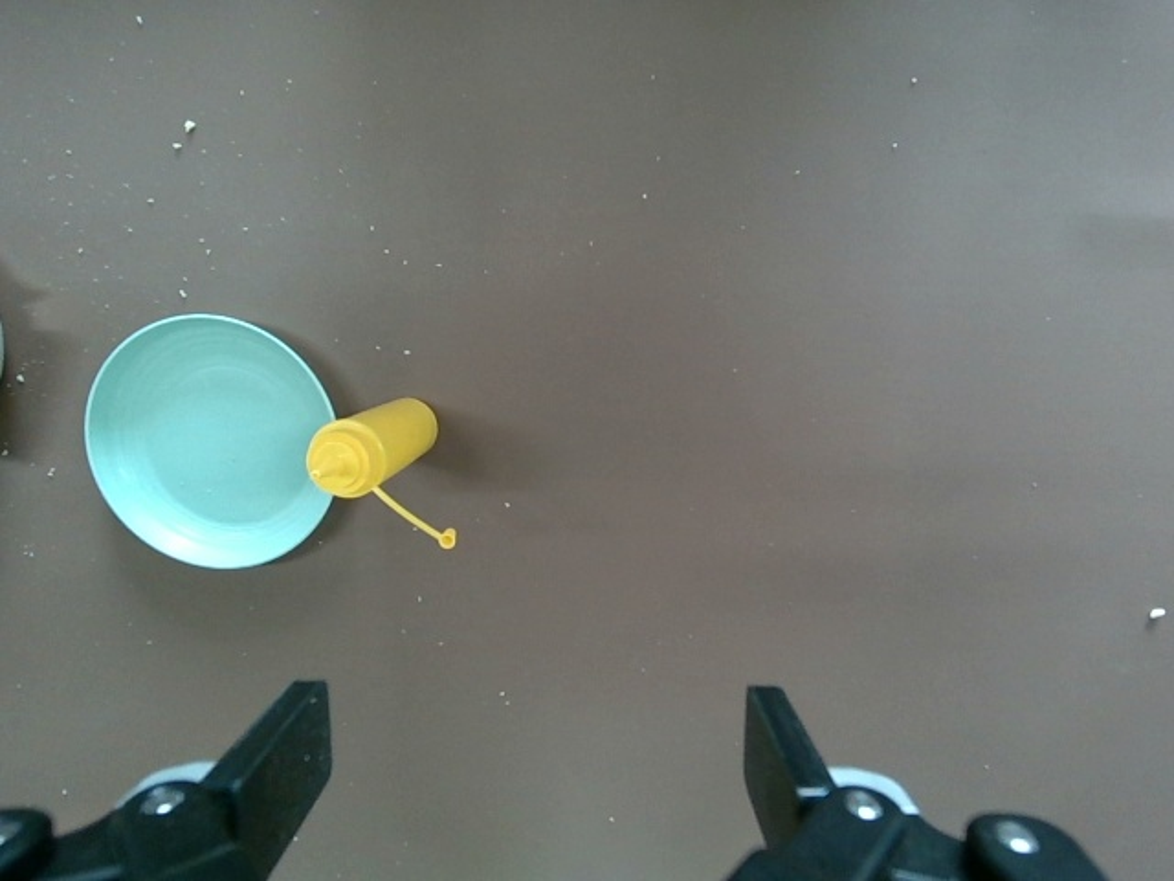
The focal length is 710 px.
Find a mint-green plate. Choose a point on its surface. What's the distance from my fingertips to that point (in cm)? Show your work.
Where the fingertips would meet: at (545, 702), depth ~ 16.4 cm
Mint-green plate: at (206, 412), depth ~ 55.7 cm
Ahead = object depth - fingertip depth = 55.7 - 16.4 = 39.3 cm
Right of the fingertips ~ -29.4 cm
Down from the fingertips ~ -8.5 cm
Distance = sqrt(ahead**2 + right**2 + down**2) = sqrt(39.3**2 + (-29.4)**2 + (-8.5)**2) = 49.8 cm
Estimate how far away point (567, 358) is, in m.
0.550
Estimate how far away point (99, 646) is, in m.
0.602
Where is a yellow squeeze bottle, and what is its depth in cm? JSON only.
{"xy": [364, 448], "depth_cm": 40.8}
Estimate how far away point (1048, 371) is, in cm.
54.6
